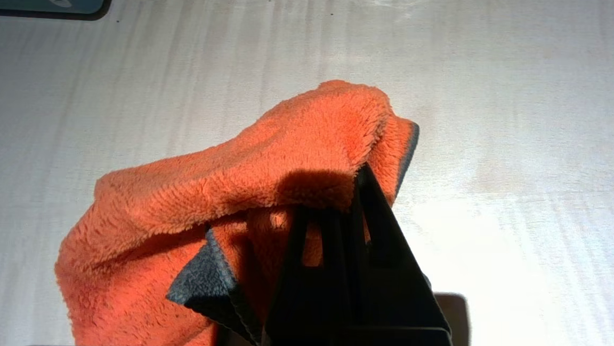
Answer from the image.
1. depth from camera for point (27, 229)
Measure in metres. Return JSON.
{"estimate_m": 0.182}
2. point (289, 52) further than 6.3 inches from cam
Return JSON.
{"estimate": true}
